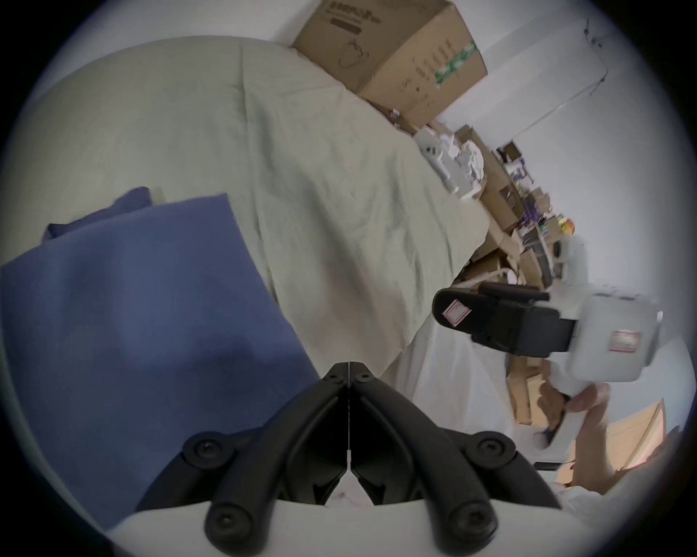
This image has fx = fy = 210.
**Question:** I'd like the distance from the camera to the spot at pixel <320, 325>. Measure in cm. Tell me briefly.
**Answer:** The spot at pixel <320, 325> has a depth from the camera of 16.7 centimetres.

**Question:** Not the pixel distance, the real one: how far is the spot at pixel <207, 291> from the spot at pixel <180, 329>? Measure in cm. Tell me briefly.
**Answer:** From the spot at pixel <207, 291> to the spot at pixel <180, 329> it is 3.1 centimetres.

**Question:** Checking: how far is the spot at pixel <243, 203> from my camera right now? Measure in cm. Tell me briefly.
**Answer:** Looking through the camera, the spot at pixel <243, 203> is about 16.3 centimetres away.

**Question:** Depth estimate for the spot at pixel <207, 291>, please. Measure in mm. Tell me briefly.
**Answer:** Along the camera's viewing axis, the spot at pixel <207, 291> is 116 millimetres out.

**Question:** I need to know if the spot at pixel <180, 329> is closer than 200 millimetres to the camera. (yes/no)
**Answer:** yes

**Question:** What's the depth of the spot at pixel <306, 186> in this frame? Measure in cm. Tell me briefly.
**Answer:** The spot at pixel <306, 186> sits 20.8 centimetres from the camera.

